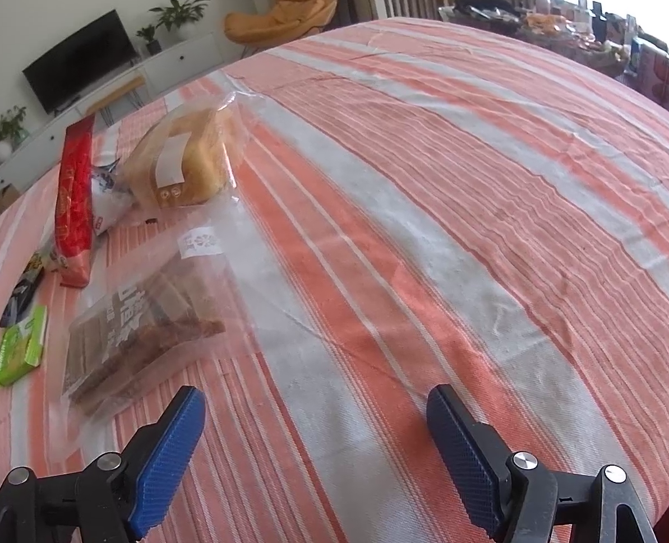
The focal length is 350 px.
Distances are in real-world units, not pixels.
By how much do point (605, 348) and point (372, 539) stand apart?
12.1 centimetres

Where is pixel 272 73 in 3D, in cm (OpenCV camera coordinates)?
(-7.9, -27.3, 41.1)

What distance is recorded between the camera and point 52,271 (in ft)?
0.755

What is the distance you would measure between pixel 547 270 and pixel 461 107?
18.1 centimetres

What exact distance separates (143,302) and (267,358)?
0.223 ft

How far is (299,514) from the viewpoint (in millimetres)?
100

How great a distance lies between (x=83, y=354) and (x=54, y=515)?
0.371ft

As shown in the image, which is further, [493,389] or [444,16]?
[444,16]

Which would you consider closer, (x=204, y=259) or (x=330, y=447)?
(x=330, y=447)

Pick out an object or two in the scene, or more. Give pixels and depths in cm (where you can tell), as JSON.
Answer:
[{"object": "clear bag", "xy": [143, 332]}, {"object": "bread", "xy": [182, 164], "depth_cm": 19.9}]

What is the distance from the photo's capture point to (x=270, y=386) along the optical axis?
5.33 inches

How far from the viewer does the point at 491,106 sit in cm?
25.4

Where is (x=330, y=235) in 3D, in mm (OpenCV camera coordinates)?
(-2, -20, 185)

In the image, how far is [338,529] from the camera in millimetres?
94

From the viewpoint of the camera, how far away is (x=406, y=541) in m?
0.087

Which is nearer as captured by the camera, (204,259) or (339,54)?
(204,259)

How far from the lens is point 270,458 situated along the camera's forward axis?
11.5 cm

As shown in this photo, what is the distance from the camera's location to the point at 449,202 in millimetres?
185
